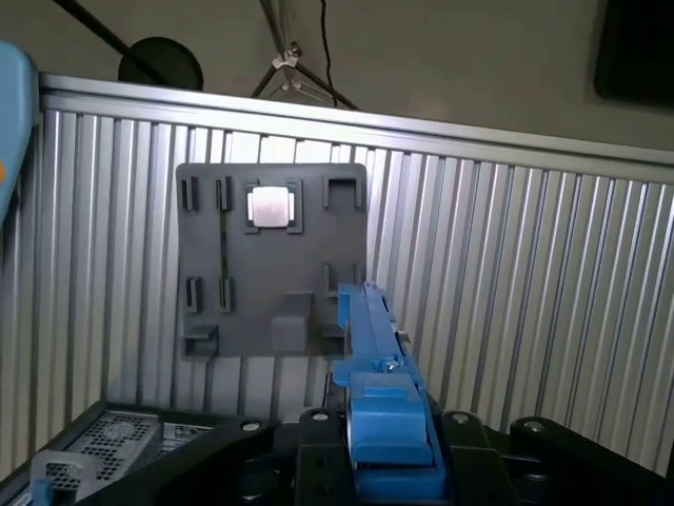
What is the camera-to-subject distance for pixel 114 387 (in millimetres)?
468

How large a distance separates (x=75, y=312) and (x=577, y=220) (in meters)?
0.581

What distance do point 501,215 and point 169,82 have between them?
40.32 inches

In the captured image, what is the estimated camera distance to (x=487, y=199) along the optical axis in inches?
18.80

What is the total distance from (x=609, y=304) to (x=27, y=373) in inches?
26.57

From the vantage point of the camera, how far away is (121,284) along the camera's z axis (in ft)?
1.505

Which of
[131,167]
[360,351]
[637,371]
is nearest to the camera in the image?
[360,351]

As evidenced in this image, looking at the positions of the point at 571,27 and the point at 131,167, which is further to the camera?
the point at 571,27

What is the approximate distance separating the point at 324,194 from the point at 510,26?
1.154m

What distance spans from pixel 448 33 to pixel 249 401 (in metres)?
1.212

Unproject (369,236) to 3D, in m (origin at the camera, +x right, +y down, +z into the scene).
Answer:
(0.037, -0.025, 0.470)

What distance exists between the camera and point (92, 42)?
118.0cm

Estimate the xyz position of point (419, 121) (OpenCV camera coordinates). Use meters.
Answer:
(0.092, -0.152, 0.462)

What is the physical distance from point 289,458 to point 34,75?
482mm

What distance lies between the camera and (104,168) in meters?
0.449

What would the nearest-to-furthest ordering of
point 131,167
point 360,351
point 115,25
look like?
point 360,351 < point 131,167 < point 115,25

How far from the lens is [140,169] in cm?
45.1

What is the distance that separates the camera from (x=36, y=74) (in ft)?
1.368

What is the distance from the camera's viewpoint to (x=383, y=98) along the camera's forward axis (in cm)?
123.3

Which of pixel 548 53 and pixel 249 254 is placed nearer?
pixel 249 254

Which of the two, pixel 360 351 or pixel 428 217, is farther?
pixel 428 217

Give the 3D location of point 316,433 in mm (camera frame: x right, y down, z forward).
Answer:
(-5, 45, 107)

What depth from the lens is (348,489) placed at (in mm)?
84
